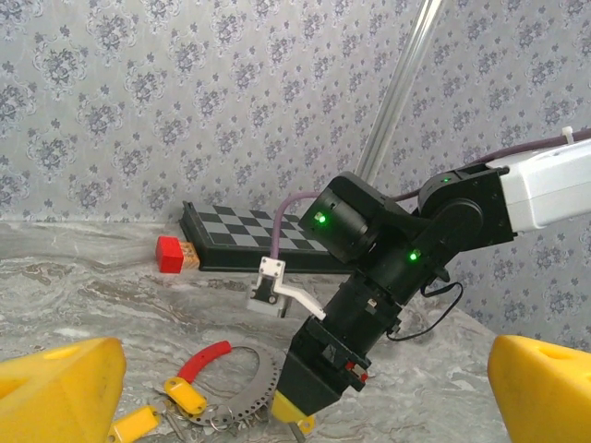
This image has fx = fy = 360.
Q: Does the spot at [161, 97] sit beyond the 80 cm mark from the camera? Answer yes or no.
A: no
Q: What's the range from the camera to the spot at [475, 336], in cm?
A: 65.6 cm
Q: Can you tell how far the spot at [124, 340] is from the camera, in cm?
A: 39.1 cm
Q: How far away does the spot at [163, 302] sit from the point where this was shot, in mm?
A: 469 mm
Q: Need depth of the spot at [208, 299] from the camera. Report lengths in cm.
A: 50.6 cm
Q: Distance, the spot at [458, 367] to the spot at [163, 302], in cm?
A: 44.1 cm
